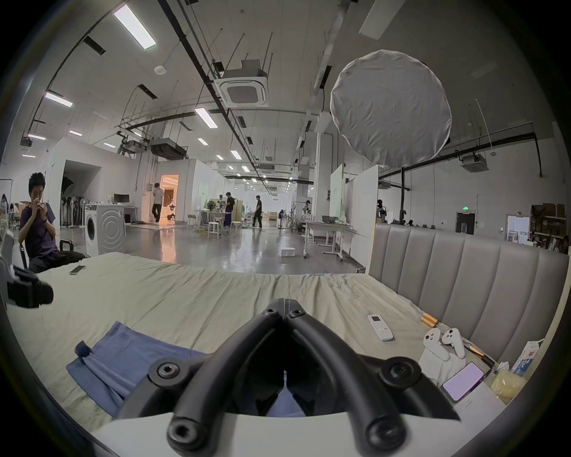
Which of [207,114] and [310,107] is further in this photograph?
[310,107]

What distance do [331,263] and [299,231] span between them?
151.96 inches

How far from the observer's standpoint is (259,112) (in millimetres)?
5618

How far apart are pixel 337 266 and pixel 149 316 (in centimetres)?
282.9

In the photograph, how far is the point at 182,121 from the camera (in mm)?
5132

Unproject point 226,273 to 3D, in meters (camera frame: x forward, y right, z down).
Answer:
(0.920, -0.342, 0.258)

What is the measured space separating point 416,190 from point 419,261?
9.166m

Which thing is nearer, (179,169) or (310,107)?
(310,107)

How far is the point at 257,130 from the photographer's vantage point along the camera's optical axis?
6547 mm

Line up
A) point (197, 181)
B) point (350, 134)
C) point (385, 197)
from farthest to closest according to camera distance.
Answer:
1. point (385, 197)
2. point (197, 181)
3. point (350, 134)

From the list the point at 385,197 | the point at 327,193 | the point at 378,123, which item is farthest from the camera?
the point at 385,197

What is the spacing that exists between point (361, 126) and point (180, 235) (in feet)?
16.584

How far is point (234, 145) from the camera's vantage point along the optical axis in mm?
6752

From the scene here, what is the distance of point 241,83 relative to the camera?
91.07 inches

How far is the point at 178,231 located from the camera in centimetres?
502.2

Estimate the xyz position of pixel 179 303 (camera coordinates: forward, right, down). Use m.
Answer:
(0.522, -0.407, 0.285)

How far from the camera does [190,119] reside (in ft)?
16.973

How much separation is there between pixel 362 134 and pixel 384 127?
0.175 metres

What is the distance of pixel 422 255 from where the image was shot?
0.580m

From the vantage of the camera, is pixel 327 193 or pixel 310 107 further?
pixel 327 193

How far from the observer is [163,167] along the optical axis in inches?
236.51

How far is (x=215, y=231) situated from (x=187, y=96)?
4506 mm

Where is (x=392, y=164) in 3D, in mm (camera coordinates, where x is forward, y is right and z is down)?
(1000, 766, -464)
